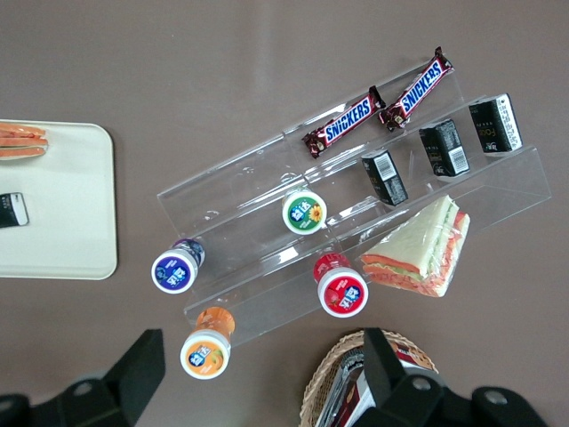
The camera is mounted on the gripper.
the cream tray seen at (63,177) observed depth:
23 inches
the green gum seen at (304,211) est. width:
2 inches
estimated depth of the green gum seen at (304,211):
17 inches
